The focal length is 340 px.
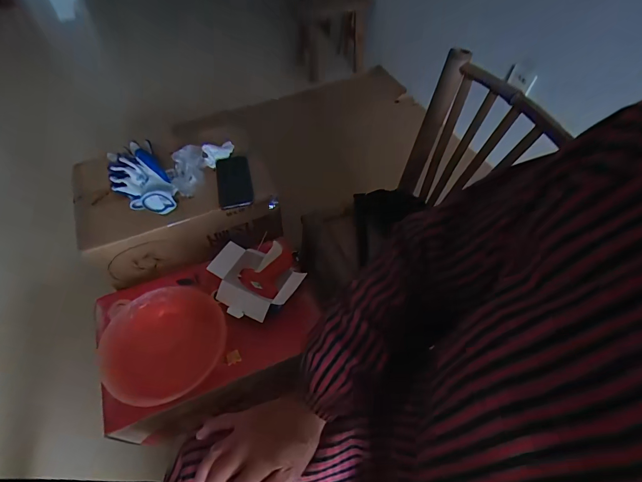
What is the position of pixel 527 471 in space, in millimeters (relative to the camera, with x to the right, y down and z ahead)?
(184, 206, 298)

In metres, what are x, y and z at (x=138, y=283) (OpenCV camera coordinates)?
(-0.433, 0.102, 0.787)

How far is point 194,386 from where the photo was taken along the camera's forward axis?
641 mm

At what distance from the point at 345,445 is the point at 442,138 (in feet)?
2.125

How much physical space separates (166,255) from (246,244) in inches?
7.29

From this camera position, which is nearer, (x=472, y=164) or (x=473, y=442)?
(x=473, y=442)

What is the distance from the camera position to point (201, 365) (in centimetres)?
66.5

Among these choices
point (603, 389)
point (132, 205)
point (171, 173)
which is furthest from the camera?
point (171, 173)

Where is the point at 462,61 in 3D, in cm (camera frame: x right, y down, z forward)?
(28.8, -36.5, 69.9)

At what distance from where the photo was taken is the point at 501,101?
663 millimetres

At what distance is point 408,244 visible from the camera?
1.218 feet

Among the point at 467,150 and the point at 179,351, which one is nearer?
the point at 179,351

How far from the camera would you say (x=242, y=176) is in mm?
830

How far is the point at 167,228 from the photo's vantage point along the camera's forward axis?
707mm

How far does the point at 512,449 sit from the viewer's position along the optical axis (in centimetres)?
31.9

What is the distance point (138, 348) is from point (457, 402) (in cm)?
57.7

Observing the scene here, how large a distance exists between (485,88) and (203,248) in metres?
0.702

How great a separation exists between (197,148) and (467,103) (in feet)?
1.942

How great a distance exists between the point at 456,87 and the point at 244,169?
0.509 m

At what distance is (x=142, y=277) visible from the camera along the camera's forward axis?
0.781 m

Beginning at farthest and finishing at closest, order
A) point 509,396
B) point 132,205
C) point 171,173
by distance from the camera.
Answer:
1. point 171,173
2. point 132,205
3. point 509,396

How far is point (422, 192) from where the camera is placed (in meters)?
0.823

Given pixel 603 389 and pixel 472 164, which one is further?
pixel 472 164
